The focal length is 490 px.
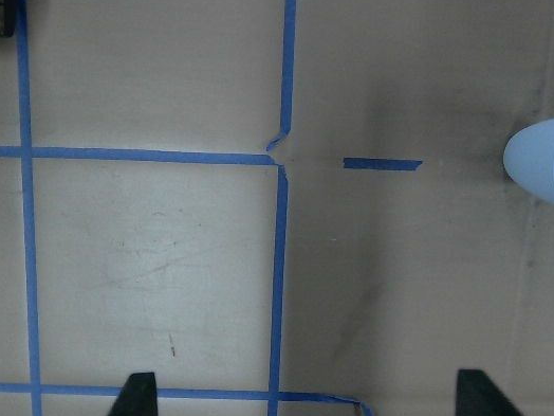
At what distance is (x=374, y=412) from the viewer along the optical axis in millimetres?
509

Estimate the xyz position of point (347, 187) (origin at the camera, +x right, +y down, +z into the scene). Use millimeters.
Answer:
(67, -19, 465)

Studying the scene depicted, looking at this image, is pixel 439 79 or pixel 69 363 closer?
pixel 439 79

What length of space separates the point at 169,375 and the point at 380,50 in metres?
0.376

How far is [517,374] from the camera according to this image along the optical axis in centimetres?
50.3

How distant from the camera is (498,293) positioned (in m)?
0.487

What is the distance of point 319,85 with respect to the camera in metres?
0.447

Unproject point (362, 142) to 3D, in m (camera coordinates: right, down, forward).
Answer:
(0.080, -0.061, 0.457)

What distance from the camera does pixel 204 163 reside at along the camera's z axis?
458 mm

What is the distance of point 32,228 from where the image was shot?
46.7 centimetres

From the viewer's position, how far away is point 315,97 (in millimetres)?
449

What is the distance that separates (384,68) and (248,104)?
0.420 ft

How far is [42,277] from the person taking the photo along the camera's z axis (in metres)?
0.476

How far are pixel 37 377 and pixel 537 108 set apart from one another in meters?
0.553

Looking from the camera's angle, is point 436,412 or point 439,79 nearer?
point 439,79

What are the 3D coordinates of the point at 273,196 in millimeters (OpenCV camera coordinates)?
(-4, -11, 465)

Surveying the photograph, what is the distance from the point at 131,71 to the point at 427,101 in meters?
0.273

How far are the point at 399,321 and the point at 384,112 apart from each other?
0.206 metres

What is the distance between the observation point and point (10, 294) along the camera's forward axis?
47.9cm

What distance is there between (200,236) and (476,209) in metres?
0.266
